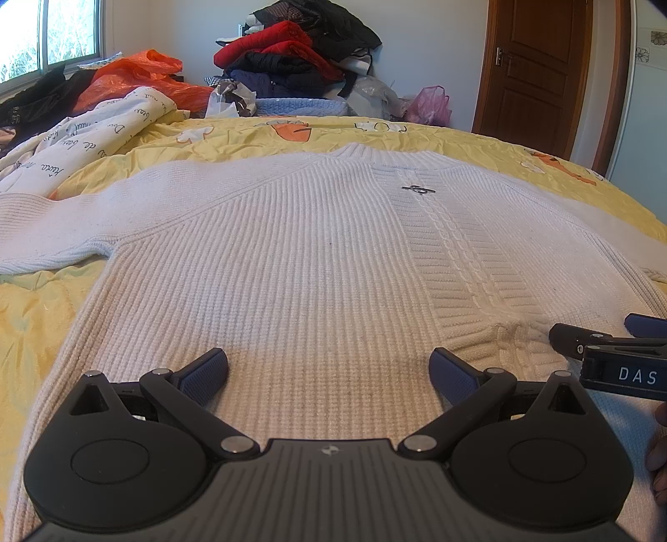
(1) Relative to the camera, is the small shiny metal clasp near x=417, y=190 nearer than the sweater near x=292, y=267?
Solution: Nope.
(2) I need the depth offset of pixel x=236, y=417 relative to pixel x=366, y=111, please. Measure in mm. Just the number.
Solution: -1420
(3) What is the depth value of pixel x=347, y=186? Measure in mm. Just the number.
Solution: 290
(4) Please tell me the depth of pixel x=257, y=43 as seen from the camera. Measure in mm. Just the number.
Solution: 1230
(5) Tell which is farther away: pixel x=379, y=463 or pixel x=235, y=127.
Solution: pixel x=235, y=127
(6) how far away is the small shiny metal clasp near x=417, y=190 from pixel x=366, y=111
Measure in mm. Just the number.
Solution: 1485
